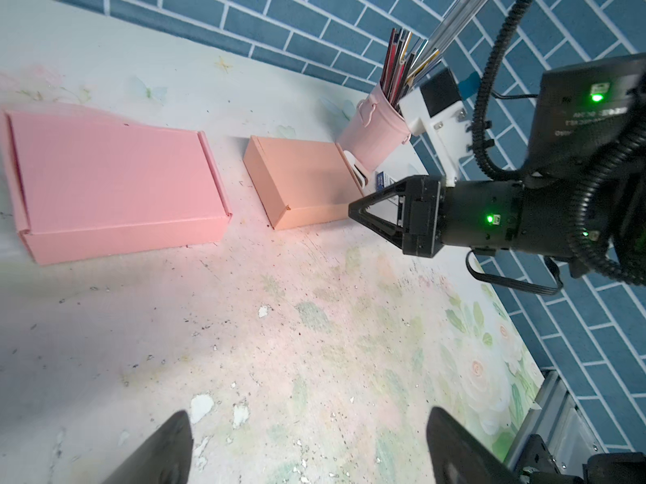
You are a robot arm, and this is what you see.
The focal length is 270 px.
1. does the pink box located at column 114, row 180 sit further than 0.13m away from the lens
yes
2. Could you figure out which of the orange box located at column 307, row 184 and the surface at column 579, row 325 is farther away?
the surface at column 579, row 325
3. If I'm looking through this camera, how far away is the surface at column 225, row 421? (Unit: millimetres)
222mm
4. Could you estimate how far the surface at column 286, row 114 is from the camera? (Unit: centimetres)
47.7cm
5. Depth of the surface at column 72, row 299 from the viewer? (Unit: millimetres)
202mm
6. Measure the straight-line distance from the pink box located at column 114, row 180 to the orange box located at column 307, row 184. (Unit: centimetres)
20.8cm
